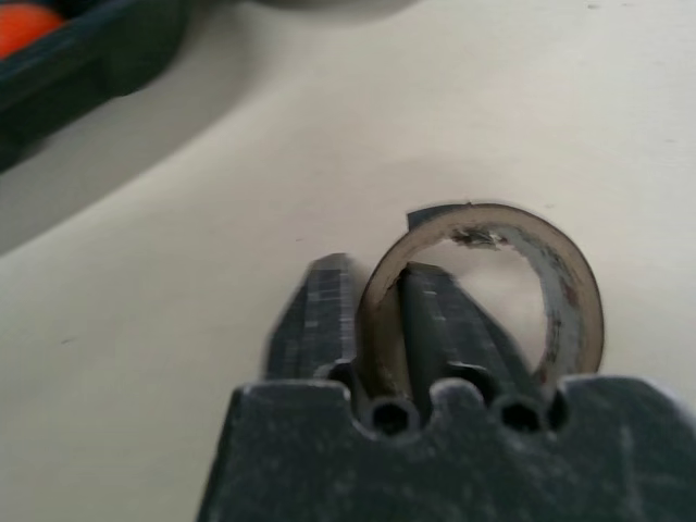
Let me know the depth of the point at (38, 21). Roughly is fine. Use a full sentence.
Along the camera's viewing axis, the point at (38, 21) is 4 in out.
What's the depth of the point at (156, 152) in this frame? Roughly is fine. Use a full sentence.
The point at (156, 152) lies at roughly 4 in from the camera.
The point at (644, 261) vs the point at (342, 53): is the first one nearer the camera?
Yes.
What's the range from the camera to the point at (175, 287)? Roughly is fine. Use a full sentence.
The camera sees the point at (175, 287) at a depth of 4 in.
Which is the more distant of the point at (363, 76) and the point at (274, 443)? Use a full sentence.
Of the point at (363, 76) and the point at (274, 443), the more remote from the camera is the point at (363, 76).
